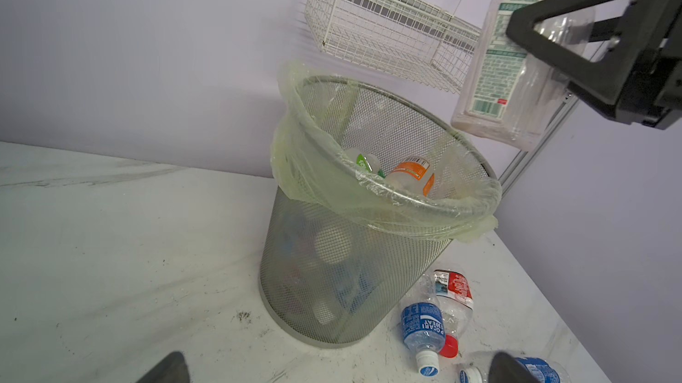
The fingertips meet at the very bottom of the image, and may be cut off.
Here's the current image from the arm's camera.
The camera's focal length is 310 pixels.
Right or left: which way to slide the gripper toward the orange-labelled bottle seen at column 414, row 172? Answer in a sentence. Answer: To bring the tool in line with the orange-labelled bottle seen at column 414, row 172, nudge it right.
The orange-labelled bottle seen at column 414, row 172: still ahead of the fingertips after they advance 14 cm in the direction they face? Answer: Yep.
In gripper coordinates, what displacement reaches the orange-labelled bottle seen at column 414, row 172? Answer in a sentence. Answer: Measured from the fingertips in gripper coordinates, the orange-labelled bottle seen at column 414, row 172 lies 9.6 cm to the right, 7.3 cm down and 31.8 cm forward.
